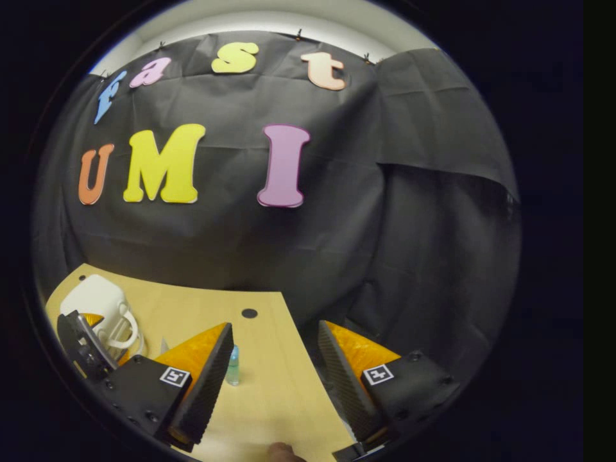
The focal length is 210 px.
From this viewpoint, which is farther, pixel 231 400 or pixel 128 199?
pixel 128 199

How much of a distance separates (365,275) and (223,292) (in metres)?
0.61

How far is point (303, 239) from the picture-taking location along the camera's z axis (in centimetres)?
78.3

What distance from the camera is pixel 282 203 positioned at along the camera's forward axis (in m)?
0.71

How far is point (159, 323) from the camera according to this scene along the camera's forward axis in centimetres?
46.2

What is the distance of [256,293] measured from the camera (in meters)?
0.77

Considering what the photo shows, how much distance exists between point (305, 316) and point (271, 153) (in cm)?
76.5

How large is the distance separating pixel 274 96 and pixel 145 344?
3.275 ft

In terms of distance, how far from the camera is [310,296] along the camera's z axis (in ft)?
2.80

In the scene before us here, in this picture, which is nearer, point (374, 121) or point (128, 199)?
point (128, 199)

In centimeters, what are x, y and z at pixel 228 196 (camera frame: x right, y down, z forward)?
(-25.8, -13.4, 65.6)

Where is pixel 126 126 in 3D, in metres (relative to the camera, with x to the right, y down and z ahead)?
(-0.656, -0.496, 0.486)

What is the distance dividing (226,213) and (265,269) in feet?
0.90

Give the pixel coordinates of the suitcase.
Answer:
[97, 300]

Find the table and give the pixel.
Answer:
[262, 398]

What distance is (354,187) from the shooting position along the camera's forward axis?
2.654ft

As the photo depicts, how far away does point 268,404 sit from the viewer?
0.982 feet

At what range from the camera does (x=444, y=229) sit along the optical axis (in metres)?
0.64

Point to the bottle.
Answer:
(232,366)

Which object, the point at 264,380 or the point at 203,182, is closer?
the point at 264,380
